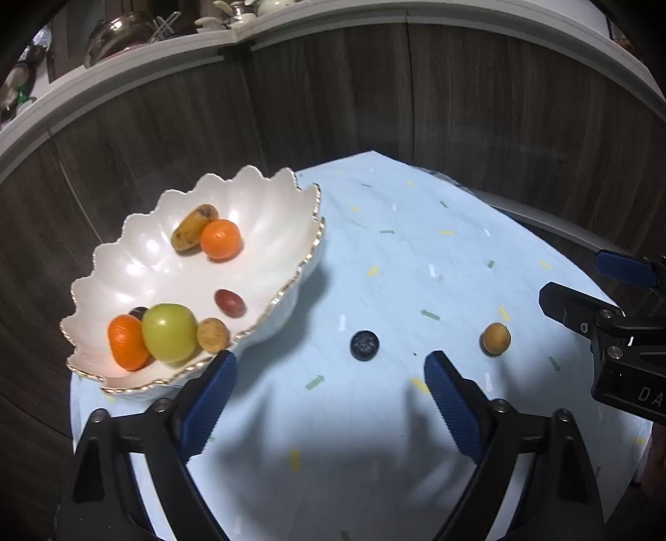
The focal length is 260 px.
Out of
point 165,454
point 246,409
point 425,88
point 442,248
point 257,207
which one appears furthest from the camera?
point 425,88

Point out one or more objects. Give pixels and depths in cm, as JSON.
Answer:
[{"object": "white scalloped bowl", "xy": [266, 199], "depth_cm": 27.6}, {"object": "dark blueberry", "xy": [364, 345], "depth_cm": 17.2}, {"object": "small tan round fruit", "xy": [496, 339], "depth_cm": 14.9}]

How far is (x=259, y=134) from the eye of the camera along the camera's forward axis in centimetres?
54.6

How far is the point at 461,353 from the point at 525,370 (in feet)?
0.182

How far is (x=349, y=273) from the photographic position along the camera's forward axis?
234mm

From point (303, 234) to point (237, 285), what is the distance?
0.261 feet

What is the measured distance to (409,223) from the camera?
0.272 metres

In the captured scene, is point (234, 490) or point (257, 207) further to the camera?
point (257, 207)

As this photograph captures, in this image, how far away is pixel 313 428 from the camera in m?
0.144

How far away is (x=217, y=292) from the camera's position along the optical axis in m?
0.205

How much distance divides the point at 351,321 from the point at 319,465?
110 mm

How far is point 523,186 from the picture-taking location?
0.337 metres

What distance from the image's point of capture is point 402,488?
0.109 metres

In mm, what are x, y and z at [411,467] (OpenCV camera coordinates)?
(48, 109, 117)

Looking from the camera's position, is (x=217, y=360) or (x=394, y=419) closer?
(x=217, y=360)

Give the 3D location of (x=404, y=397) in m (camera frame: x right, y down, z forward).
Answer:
(0.049, 0.074, 0.151)

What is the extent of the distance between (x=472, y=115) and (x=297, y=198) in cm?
33.4

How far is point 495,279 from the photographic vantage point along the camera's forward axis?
0.660 ft
